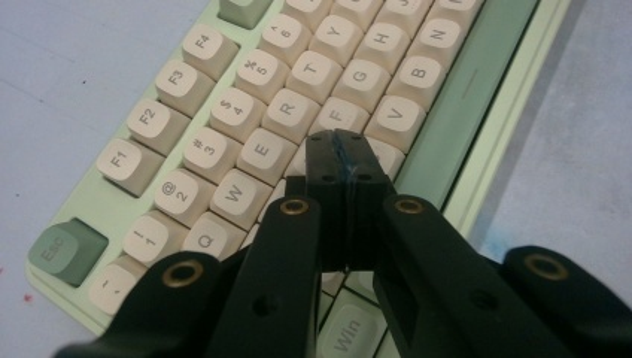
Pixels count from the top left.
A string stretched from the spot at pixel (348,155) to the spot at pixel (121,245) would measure 9.1 cm.
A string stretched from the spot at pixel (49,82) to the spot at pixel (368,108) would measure 19.9 cm.
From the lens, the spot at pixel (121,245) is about 12.0 cm away.
